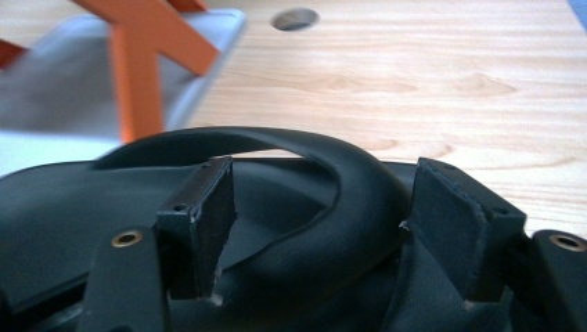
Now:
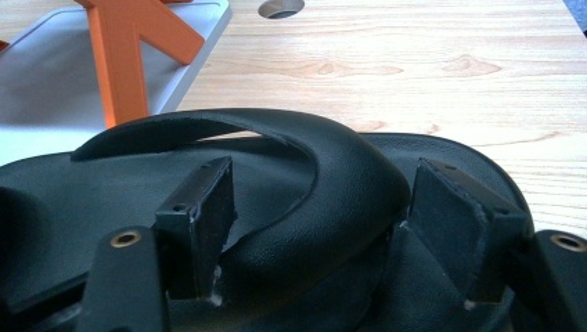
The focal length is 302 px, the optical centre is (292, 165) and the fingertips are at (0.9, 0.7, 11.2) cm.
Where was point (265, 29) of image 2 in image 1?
[279, 41]
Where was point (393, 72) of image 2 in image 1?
[407, 90]
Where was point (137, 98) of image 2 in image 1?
[152, 109]
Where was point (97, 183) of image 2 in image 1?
[114, 191]
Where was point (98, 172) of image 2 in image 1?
[117, 181]
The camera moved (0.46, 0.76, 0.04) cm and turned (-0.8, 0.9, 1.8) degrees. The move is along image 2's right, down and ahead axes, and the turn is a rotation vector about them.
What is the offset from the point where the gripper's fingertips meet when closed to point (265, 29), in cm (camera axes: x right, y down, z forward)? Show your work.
Match in image 1: (279, 41)
Lens distortion: small
With the camera's turn undone = (279, 41) rotated by (0.8, -0.9, -1.8) degrees = (270, 36)
Shift in y = 36 - 29 = 7 px, too small to triangulate
Depth ≈ 29.2 cm
Right of the camera = (x - centre x) · depth / focal length = (265 - 292) · 29.2 / 302 = -2.6 cm
Down from the camera = (y - centre y) · depth / focal length = (29 - 165) · 29.2 / 302 = -13.1 cm
Offset = (right, down, depth) - fingertips = (-2.6, -13.1, 29.2) - (0.9, 0.7, 11.2) = (-3.5, -13.8, 18.0) cm
Between the fingers? no
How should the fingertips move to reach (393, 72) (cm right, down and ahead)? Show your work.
Match in image 1: (407, 90)
Lens distortion: small
With the camera's turn undone = (407, 90) rotated by (0.8, -0.9, -1.8) degrees = (400, 82)
Shift in y = 82 - 72 = 10 px
Pixels from centre = 82 - 165 = -83 px
Depth = (focal length · move down - pixels from centre · move ahead) / shift = (302 · 0.76 - (-83) · 0.04) / 10 = (229.52 - (-3.32)) / 10 = 232.84 / 10 = 23.3 cm
Right of the camera = (x - centre x) · depth / focal length = (393 - 292) · 23.3 / 302 = 7.8 cm
Down from the camera = (y - centre y) · depth / focal length = (72 - 165) · 23.3 / 302 = -7.2 cm
Offset = (right, down, depth) - fingertips = (7.8, -7.2, 23.3) - (0.9, 0.7, 11.2) = (6.9, -7.9, 12.1) cm
Between the fingers? no
